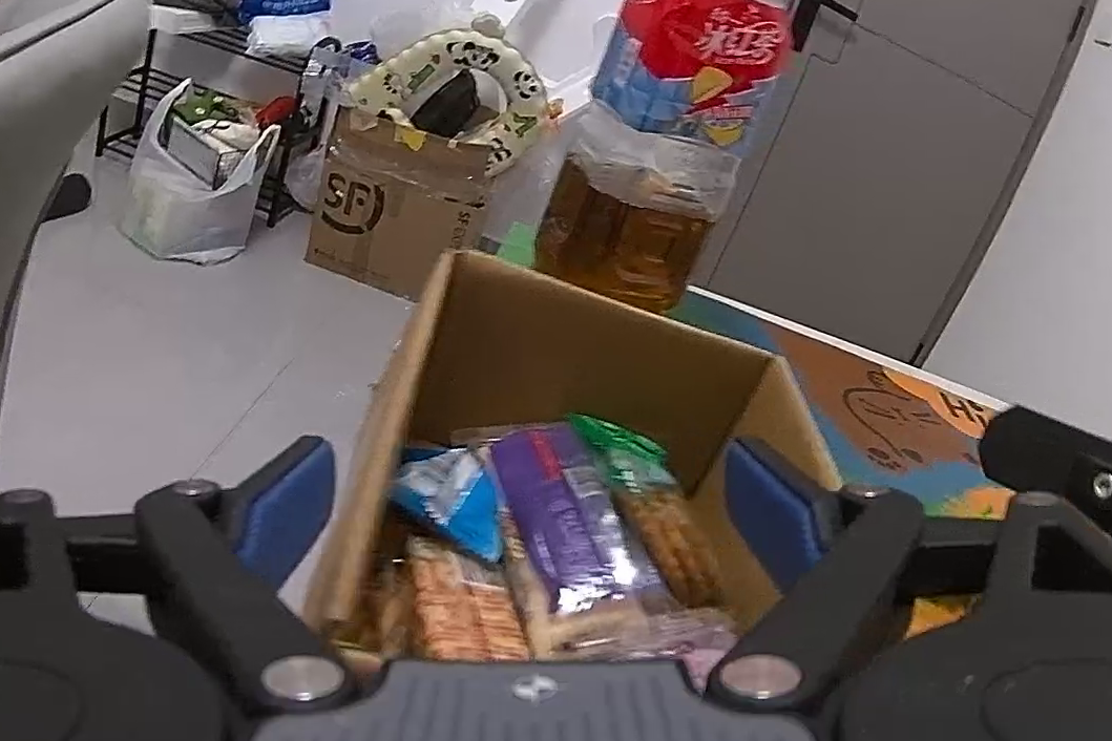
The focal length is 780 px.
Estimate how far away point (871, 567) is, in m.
0.078
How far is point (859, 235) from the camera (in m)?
1.981
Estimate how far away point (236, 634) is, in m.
0.065
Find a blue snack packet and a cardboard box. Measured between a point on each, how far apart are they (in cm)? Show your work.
Blue snack packet: pixel (443, 489), depth ≈ 26.1 cm
Cardboard box: pixel (402, 195), depth ≈ 174.6 cm
Difference across the image ≈ 35.3 cm
Depth difference = 174.6 - 26.1 = 148.5 cm
Distance = sqrt(difference across the image^2 + depth difference^2) = sqrt(35.3^2 + 148.5^2) = 152.6 cm
